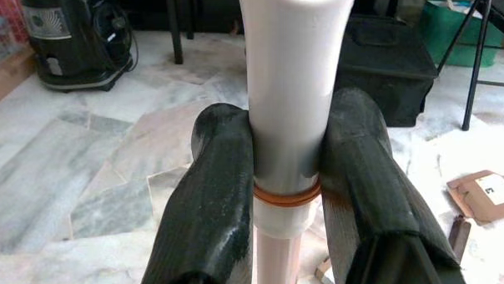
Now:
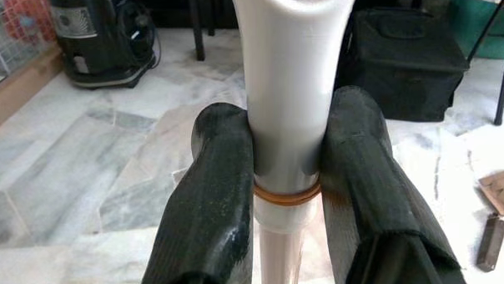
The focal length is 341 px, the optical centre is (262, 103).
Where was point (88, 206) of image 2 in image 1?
[59, 212]
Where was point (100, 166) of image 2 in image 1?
[72, 171]
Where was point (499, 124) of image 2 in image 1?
[466, 129]
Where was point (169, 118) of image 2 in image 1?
[145, 121]
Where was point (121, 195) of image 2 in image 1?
[93, 200]
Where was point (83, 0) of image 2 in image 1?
[57, 0]
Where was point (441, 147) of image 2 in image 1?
[411, 151]
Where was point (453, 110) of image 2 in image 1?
[424, 116]
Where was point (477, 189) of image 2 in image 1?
[445, 192]
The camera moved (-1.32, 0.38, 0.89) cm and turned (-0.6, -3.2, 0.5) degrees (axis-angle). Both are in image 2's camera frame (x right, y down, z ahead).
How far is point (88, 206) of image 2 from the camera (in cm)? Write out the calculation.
Match in image 1: (59, 212)
Lens distortion: small
Corrected for the turn = (59, 212) rotated by (0.6, 3.2, -0.5) degrees = (85, 206)
Parallax in x = 85 - 88 = -3 px, too small to triangulate
Depth ≈ 93.5 cm
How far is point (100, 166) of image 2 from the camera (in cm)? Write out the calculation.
Match in image 1: (72, 171)
Lens distortion: small
Corrected for the turn = (72, 171) rotated by (0.6, 3.2, -0.5) degrees = (97, 167)
Parallax in x = 97 - 100 = -3 px, too small to triangulate
Depth ≈ 104.1 cm
